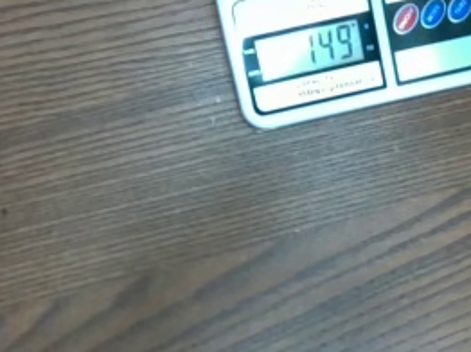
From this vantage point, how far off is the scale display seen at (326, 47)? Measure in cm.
29.3 cm
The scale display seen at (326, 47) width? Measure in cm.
2.1 cm
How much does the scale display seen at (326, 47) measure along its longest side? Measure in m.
0.051 m
